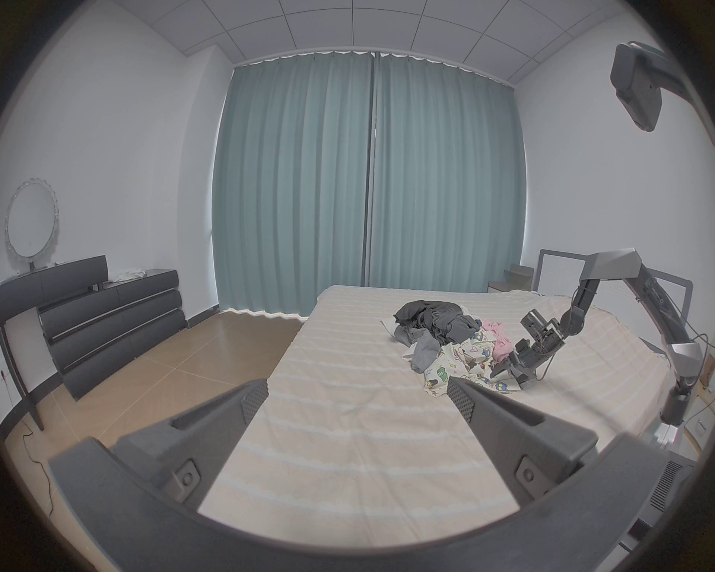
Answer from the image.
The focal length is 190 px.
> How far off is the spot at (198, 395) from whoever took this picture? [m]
That's 0.773 m.
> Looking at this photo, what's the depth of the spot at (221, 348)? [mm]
That's 1255 mm.
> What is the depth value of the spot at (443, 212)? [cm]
Approximately 162.3 cm.
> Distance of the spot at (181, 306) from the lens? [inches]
I'd say 54.1 in.
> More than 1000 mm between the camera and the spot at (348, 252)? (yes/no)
Yes.
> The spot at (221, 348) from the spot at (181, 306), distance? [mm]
About 640 mm apart.
